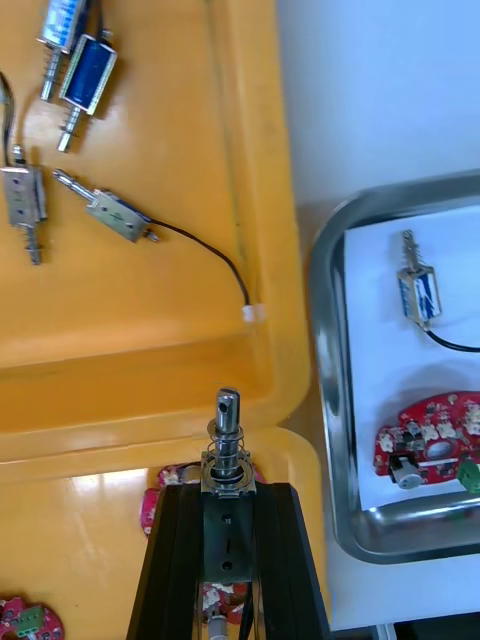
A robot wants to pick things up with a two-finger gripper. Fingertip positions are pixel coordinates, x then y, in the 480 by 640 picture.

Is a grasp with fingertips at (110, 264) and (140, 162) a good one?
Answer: Yes

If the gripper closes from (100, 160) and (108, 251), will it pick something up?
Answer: Yes

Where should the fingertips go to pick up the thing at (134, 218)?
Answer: [[87, 230], [121, 170]]

